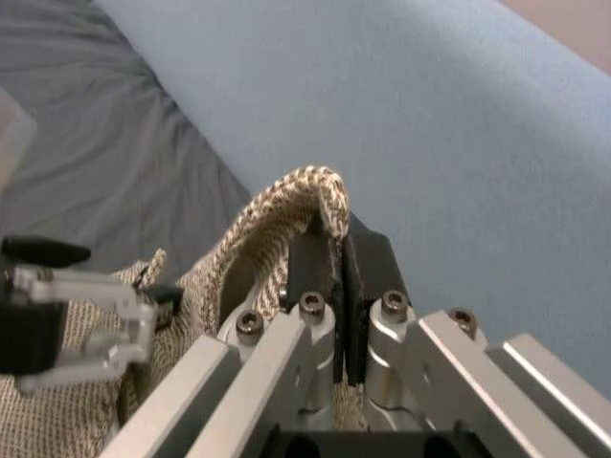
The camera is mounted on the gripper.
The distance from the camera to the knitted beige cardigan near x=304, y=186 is 12.4 cm.
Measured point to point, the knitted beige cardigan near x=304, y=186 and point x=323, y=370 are 5.5 cm apart.
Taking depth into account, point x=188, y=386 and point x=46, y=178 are 54.4 cm apart.
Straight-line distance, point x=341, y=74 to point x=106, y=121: 43.2 cm.
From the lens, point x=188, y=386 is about 6.6 cm away.
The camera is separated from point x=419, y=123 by 39.0 cm.
